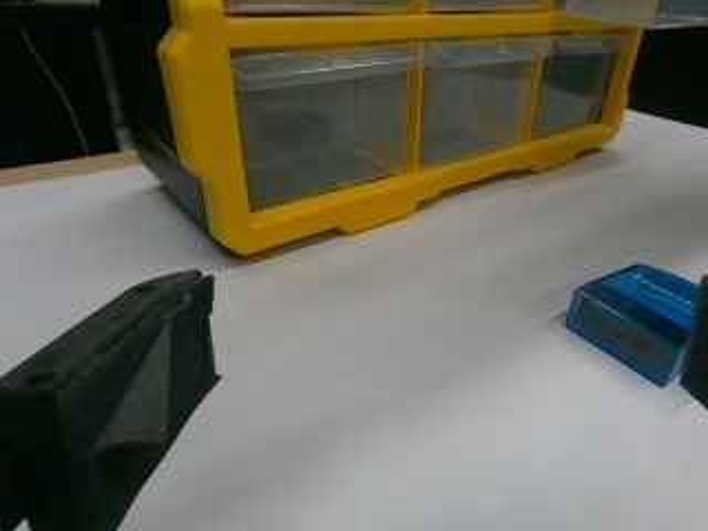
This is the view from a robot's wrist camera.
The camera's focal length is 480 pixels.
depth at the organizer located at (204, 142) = 0.226 metres
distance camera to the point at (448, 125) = 0.325 metres
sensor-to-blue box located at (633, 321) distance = 0.193 metres
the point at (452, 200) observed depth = 0.349 metres
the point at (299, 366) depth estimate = 0.203 metres
